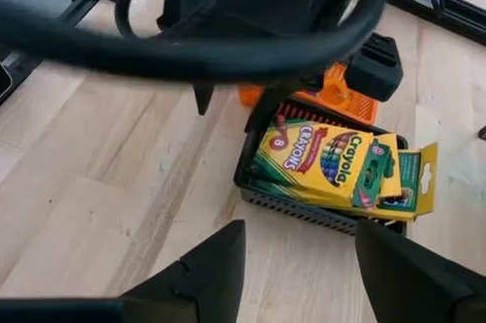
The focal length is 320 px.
tool-frame move to the orange tray near (341,100) ... 7.0 cm right; 1.0 cm up; 27.4 cm forward
fingertip advance needed to reach the adjoining black tray near (328,218) ... 16.0 cm
the adjoining black tray near (328,218) sideways distance from gripper ... 4.2 cm right
